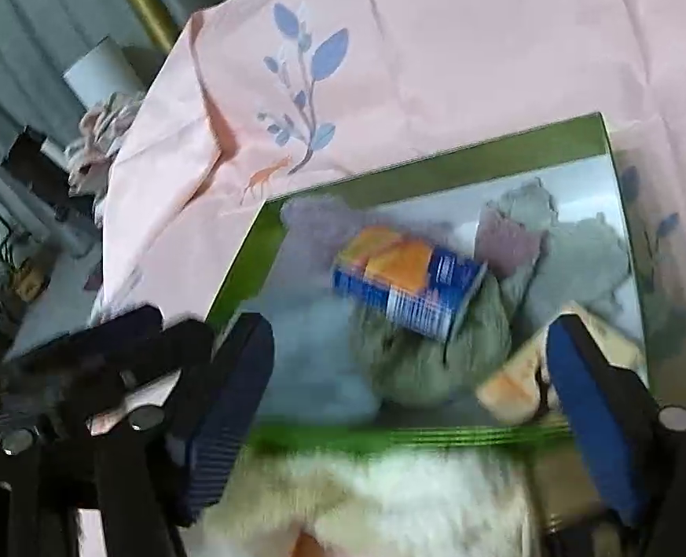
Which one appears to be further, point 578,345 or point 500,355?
point 500,355

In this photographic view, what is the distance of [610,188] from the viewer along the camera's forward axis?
0.935 feet

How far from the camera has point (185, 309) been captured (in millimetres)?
478

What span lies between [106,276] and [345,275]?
0.59 m

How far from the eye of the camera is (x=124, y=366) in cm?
14.9

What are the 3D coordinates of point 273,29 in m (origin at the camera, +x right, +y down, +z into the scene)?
(-0.090, -0.289, 0.513)

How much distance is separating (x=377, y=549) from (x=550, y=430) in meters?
0.09

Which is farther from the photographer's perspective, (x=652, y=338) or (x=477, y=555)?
(x=652, y=338)

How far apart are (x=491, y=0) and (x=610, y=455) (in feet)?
1.41

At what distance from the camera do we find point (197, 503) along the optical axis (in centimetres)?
7.8

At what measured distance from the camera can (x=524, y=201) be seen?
31.4 centimetres

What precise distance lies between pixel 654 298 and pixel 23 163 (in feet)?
4.73

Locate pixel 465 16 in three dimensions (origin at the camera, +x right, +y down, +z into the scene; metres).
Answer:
(0.112, -0.247, 0.397)

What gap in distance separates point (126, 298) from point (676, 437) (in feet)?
1.94

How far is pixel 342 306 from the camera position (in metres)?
0.28

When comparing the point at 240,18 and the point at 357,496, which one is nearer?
the point at 357,496

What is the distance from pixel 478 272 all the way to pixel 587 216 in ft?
0.35

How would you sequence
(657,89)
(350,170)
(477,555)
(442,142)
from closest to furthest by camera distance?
(477,555), (657,89), (442,142), (350,170)

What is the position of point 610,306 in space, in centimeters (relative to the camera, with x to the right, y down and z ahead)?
(14.7, 2.0, 24.0)

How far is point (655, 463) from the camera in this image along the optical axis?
68 millimetres

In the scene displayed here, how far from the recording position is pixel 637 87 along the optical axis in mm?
330

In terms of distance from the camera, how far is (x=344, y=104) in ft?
1.68

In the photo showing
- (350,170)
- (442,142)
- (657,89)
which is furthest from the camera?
(350,170)
